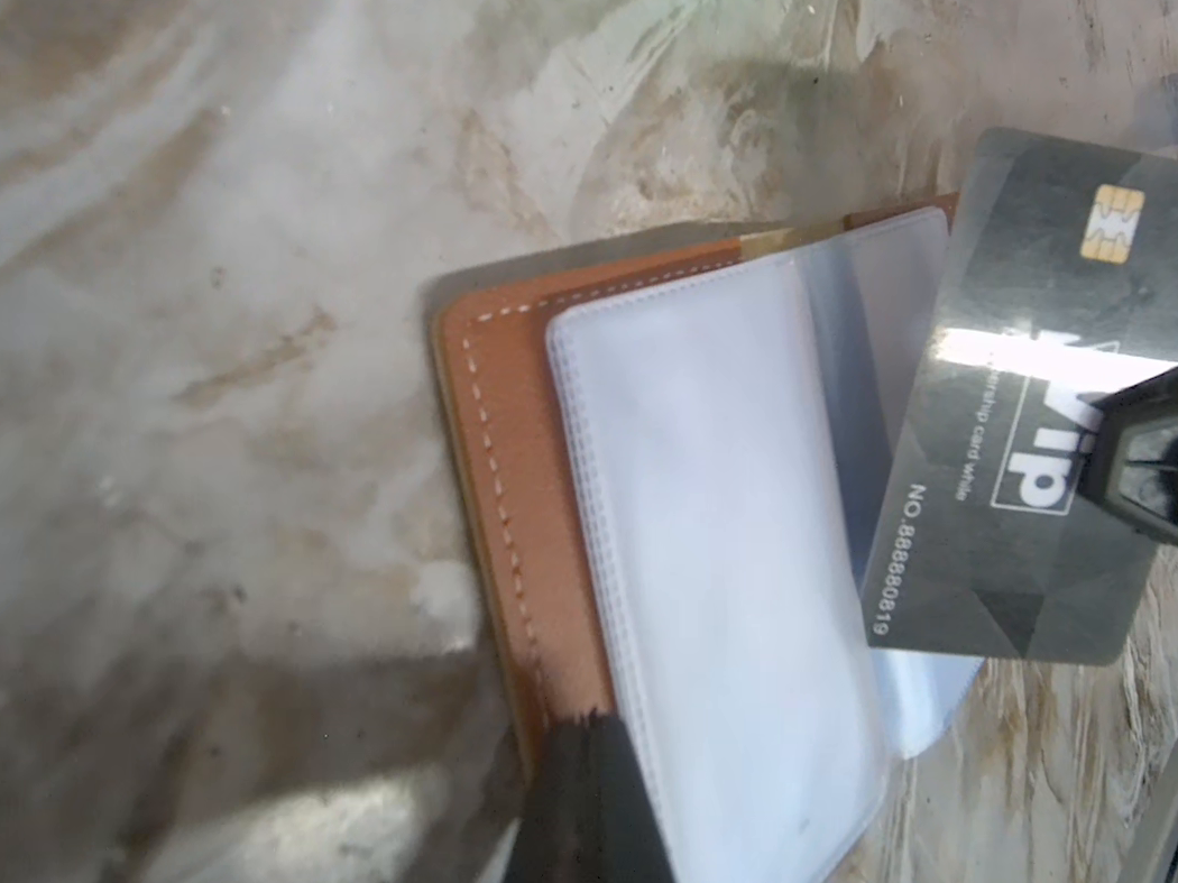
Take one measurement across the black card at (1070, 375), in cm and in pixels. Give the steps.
True size ≈ 8.5 cm
Endpoints: (997, 656), (1129, 151)
Apparent size = √((1129 - 997)² + (656 - 151)²) = 522 px
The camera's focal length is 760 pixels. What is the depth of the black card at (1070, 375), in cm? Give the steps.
Distance = focal length · true size / apparent size = 760 · 8.5 / 522 = 12.4 cm
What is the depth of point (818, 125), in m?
0.163
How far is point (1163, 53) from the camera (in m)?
0.398
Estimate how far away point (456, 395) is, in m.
0.093
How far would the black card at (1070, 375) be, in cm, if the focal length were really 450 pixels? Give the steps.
Distance = focal length · true size / apparent size = 450 · 8.5 / 522 = 7.3 cm
